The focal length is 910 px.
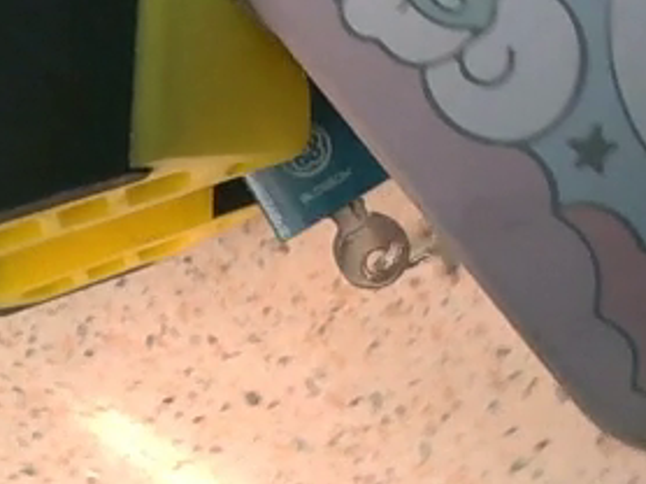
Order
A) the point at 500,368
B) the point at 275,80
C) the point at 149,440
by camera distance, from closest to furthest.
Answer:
the point at 275,80 → the point at 500,368 → the point at 149,440

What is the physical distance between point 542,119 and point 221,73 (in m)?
0.046

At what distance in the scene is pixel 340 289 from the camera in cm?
21.0

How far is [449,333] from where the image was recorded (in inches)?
7.89

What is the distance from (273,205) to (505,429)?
73 mm

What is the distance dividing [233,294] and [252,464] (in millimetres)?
40

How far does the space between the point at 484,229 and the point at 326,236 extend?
9.0 centimetres

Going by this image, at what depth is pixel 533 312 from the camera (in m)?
0.121

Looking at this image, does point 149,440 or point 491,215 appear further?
point 149,440

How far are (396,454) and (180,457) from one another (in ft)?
0.180

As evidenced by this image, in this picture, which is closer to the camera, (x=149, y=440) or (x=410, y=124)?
(x=410, y=124)

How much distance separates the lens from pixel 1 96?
4.62 inches

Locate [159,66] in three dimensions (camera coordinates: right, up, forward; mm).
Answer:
(-23, 24, 123)

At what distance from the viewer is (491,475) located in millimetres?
197

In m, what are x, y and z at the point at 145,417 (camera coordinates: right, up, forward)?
(-0.045, -0.044, 0.227)

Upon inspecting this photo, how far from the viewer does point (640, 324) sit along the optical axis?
0.382ft

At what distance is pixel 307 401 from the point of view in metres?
0.212

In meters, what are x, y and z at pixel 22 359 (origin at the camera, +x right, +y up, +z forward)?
(-0.081, -0.032, 0.241)

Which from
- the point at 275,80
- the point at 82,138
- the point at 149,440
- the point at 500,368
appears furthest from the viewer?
the point at 149,440

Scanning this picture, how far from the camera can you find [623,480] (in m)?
0.188

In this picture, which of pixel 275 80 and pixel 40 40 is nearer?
pixel 40 40

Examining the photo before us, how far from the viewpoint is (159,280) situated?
0.226 meters

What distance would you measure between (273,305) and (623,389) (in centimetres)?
11.0
